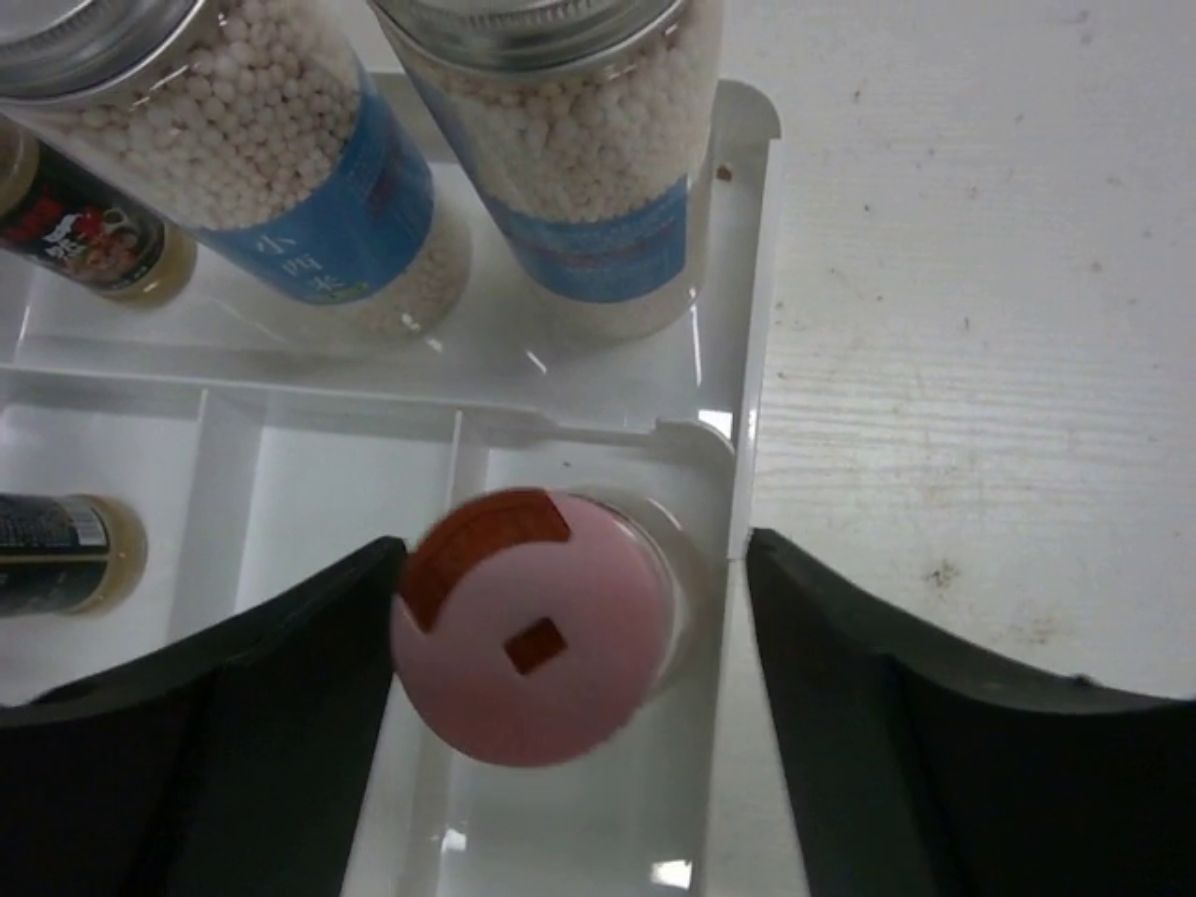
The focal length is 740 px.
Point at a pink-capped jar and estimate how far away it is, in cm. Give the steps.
Pixel: (537, 647)
Endpoints: (447, 518), (635, 706)
Apparent size = √((635 - 447)² + (706 - 518)²) = 266 px
Physical size ≈ 4.5 cm
Depth = focal length × physical size / apparent size = 740 × 4.5 / 266 = 12.5 cm
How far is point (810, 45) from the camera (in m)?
0.251
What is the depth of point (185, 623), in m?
0.221
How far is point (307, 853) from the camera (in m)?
0.098
